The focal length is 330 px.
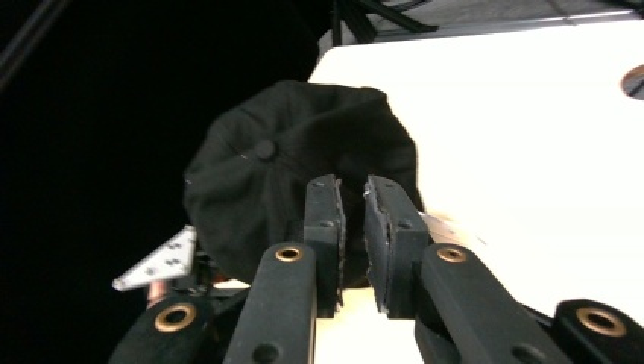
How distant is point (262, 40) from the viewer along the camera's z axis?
4.309 ft

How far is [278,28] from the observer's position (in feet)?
4.47

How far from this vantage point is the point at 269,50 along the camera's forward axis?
4.425 feet

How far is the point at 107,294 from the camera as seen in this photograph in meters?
1.15

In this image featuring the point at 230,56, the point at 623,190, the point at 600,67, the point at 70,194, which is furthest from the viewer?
the point at 230,56

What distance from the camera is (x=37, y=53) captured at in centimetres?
87.4

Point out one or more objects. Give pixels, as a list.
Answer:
- cap [289,166]

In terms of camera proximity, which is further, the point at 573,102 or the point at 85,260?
the point at 85,260

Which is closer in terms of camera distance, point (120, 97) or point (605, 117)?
point (605, 117)

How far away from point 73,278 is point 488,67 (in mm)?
1303

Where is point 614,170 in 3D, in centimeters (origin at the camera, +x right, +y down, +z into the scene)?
(29.3, -1.1, 32.8)

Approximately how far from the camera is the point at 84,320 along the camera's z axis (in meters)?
1.13

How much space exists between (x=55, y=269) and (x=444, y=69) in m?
1.24

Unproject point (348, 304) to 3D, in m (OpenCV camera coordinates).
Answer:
(0.036, 0.164, 0.440)

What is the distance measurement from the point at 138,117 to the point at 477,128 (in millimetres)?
1029

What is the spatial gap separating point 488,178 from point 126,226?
3.765 ft

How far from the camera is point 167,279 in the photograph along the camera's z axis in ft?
1.11

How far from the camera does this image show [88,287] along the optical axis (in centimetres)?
110.8
